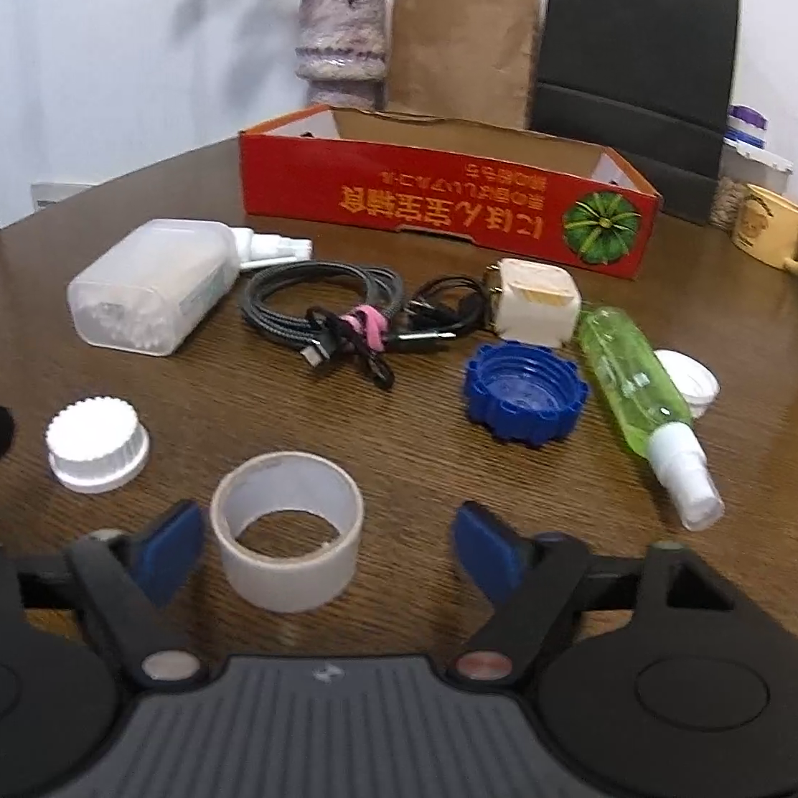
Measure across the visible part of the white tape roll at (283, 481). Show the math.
Actual size: about 5.0 cm
Opposite edges: (270, 453), (314, 608)
Apparent size = sqrt((314 - 270)^2 + (608 - 453)^2) = 161 px
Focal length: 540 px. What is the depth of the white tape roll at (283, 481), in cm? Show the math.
Depth = focal length * actual size / apparent size = 540 * 5.0 / 161 = 16.8 cm
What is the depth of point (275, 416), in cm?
22.4
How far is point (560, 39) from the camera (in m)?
0.512
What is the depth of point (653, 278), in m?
0.374
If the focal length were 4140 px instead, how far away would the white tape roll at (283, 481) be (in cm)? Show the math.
Depth = focal length * actual size / apparent size = 4140 * 5.0 / 161 = 128.6 cm
